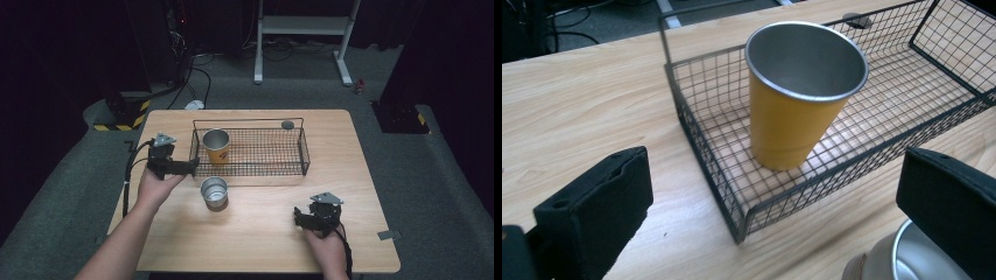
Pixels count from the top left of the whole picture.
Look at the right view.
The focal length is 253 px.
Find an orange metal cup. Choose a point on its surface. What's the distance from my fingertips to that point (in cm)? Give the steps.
Where the fingertips would meet: at (772, 154), depth ≈ 11.2 cm
Orange metal cup: at (798, 97), depth ≈ 15.0 cm
Ahead = object depth − fingertip depth = 15.0 − 11.2 = 3.8 cm
Right of the fingertips ≈ 1.9 cm
Down from the fingertips ≈ -3.2 cm
Distance = √(ahead² + right² + down²) = √(3.8² + 1.9² + (-3.2)²) = 5.3 cm
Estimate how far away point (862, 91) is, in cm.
31.9
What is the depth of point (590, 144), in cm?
25.3
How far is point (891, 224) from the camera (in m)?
0.226
